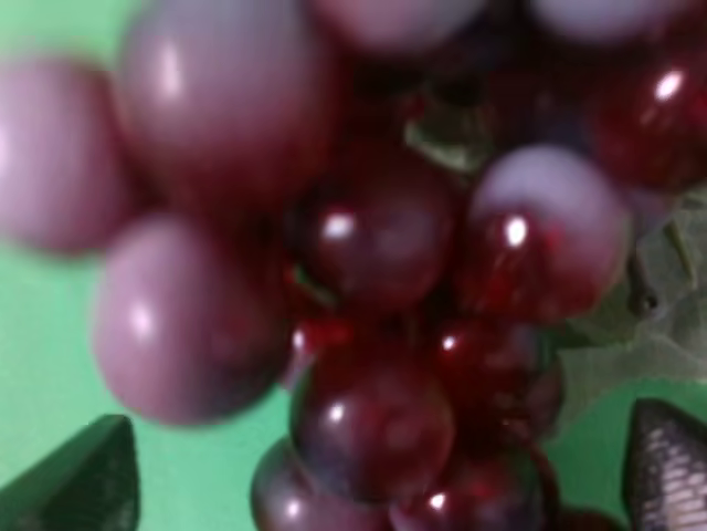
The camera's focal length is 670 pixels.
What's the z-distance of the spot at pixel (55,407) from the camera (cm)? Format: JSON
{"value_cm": 18.7}
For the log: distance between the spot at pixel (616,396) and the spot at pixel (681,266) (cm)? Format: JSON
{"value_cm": 3.4}
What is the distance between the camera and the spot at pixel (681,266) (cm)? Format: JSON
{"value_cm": 14.9}
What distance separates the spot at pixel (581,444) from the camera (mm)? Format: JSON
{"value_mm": 166}
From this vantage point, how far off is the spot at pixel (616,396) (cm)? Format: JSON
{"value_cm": 16.1}
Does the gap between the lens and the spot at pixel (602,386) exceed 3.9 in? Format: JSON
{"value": true}
